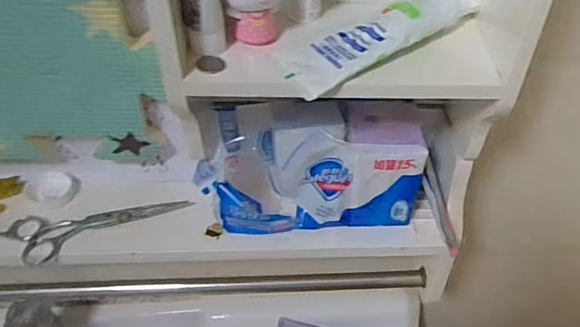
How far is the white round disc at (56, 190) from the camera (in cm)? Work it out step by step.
Edges: (26, 182), (77, 194)
Actual span ≈ 5.0 cm
Apparent span = √((77 - 26)² + (194 - 182)²) = 52 px
Focal length ≈ 540 px
Distance = focal length × actual span / apparent span = 540 × 5.0 / 52 = 51.9 cm
